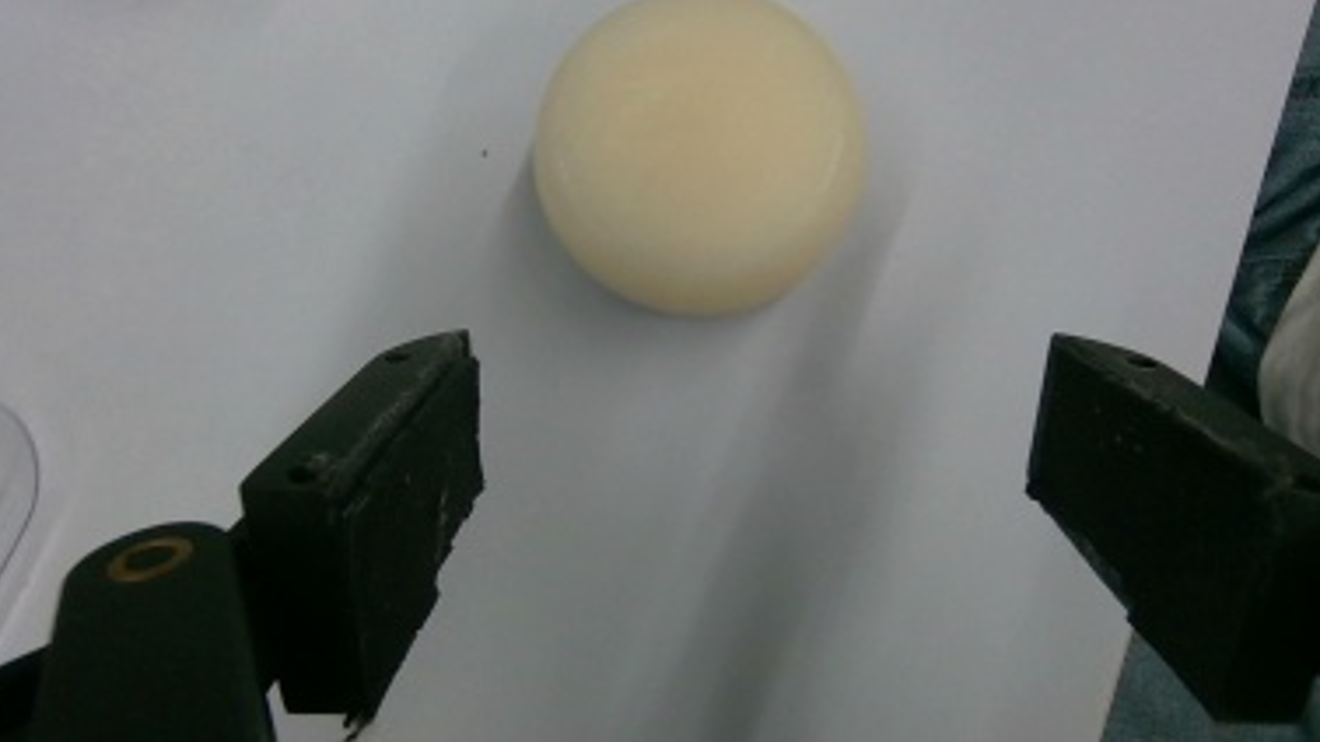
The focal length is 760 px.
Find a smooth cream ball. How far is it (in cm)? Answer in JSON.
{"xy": [698, 131], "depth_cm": 14.7}
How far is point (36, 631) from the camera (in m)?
0.178
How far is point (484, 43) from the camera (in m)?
0.192
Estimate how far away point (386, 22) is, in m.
0.195
